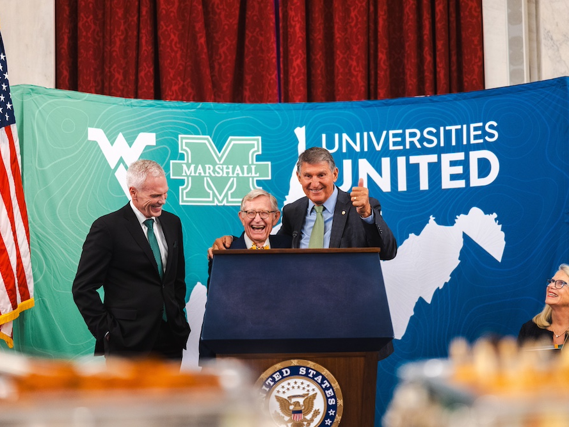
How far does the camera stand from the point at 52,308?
4867 millimetres

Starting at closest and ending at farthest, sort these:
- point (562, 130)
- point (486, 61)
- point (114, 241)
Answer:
1. point (114, 241)
2. point (562, 130)
3. point (486, 61)

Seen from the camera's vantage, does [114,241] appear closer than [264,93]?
Yes

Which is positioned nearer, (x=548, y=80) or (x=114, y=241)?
(x=114, y=241)

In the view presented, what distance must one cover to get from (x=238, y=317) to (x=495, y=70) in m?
4.30

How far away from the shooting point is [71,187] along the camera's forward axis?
4.95 meters

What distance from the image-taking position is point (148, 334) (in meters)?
3.84

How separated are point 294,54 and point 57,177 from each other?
8.11 feet

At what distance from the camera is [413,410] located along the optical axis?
105 centimetres

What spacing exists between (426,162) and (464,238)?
584 millimetres

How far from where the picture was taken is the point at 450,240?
499 centimetres

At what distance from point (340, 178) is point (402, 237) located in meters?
0.61

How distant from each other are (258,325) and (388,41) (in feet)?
14.6

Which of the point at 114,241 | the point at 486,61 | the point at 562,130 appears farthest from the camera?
the point at 486,61

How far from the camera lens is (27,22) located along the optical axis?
235 inches

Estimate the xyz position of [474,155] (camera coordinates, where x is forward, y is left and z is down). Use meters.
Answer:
(4.94, -1.29, -0.39)

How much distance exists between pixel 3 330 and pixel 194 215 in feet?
4.77

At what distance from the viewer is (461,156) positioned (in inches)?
196

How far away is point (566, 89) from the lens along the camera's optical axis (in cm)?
457

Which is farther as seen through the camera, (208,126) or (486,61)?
(486,61)

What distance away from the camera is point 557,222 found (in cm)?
457

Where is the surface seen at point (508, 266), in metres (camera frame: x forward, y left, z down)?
(4.79, -1.47, 0.35)

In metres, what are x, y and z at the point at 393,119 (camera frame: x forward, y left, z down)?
(5.16, -0.77, -0.67)
